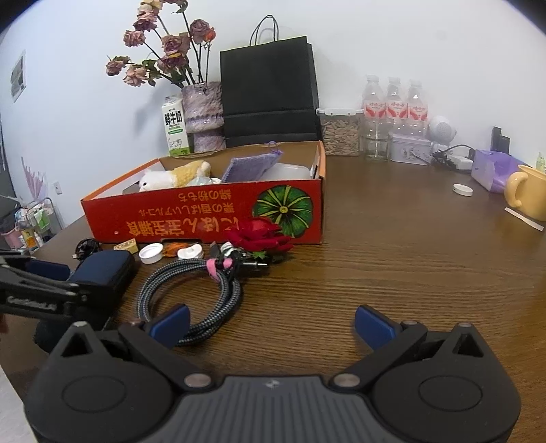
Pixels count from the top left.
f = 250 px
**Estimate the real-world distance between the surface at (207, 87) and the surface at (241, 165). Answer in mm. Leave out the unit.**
516

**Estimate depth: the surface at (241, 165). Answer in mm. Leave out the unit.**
258

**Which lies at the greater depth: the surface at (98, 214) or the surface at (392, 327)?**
surface at (98, 214)

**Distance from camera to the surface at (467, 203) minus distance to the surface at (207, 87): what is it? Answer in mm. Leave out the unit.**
-270

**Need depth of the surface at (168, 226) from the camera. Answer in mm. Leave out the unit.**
276

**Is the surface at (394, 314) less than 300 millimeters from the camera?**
Yes.

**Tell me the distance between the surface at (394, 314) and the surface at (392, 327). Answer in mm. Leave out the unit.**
87

